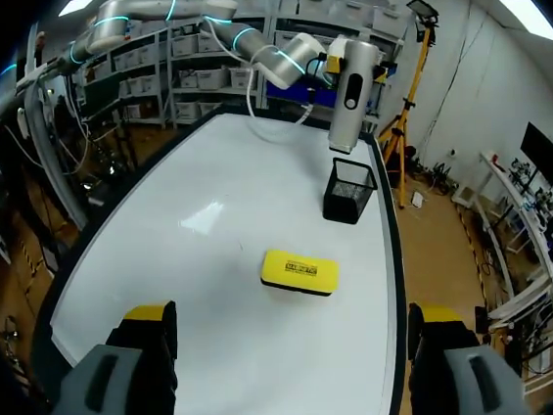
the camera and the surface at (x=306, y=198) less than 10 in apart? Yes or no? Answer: no
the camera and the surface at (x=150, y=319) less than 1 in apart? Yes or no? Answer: no
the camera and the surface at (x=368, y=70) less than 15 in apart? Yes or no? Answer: yes
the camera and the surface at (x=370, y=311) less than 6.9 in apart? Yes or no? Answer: no
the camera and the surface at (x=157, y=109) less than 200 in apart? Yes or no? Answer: yes
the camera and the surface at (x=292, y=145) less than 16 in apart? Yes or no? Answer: no
